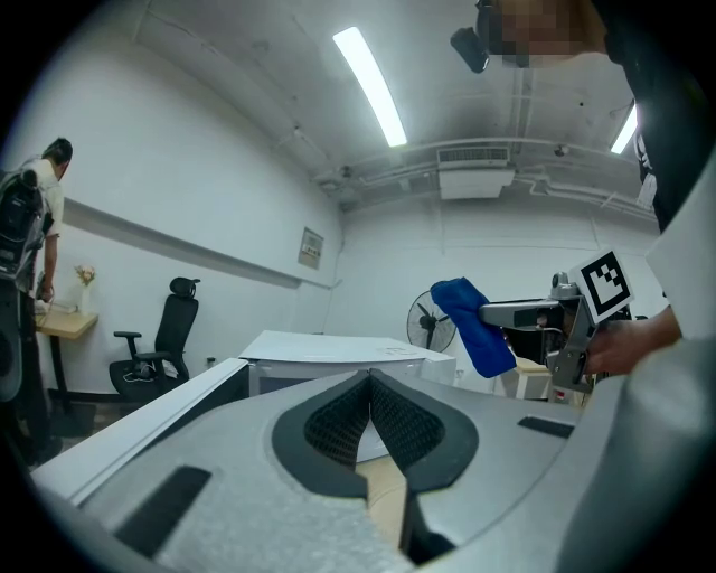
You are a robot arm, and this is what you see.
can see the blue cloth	yes
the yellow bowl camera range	no yellow bowl in view
